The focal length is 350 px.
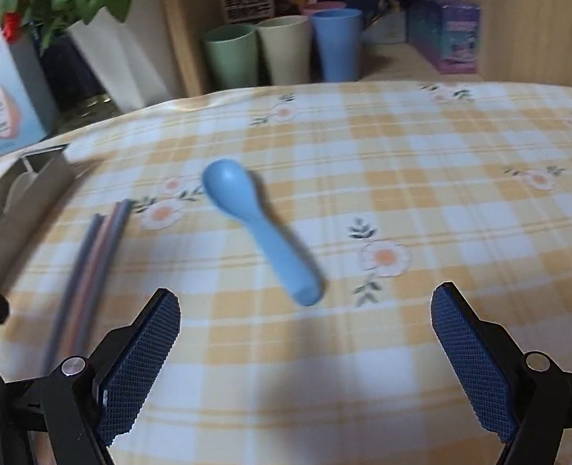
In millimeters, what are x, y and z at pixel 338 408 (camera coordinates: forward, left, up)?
(147, -23, -82)

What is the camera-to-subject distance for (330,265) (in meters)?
0.208

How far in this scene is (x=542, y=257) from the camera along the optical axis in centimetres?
18.3

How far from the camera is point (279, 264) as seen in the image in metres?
0.192

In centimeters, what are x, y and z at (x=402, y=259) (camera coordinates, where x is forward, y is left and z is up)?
(20.3, -7.0, -1.7)

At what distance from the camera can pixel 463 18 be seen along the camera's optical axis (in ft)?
1.282

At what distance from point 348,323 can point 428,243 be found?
0.250 ft

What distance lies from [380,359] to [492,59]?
45.8cm

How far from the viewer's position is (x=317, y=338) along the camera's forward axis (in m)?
0.176

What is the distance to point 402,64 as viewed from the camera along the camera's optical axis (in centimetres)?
50.4

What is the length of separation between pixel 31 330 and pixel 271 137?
275 millimetres

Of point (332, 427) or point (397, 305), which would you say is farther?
point (397, 305)

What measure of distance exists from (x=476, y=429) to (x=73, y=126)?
694 millimetres

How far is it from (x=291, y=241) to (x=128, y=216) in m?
0.147

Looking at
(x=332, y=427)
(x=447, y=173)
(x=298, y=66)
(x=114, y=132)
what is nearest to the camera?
(x=332, y=427)

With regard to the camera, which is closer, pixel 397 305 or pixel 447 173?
pixel 397 305

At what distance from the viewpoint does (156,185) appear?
0.303 metres

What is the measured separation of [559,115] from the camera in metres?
0.301

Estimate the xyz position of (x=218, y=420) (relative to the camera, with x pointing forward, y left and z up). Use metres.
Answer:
(0.151, 0.033, -0.092)

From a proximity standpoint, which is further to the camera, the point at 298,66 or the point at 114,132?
the point at 298,66

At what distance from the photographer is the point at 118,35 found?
339 millimetres

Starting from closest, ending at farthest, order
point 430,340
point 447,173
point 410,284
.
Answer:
1. point 430,340
2. point 410,284
3. point 447,173

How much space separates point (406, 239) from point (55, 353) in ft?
0.800
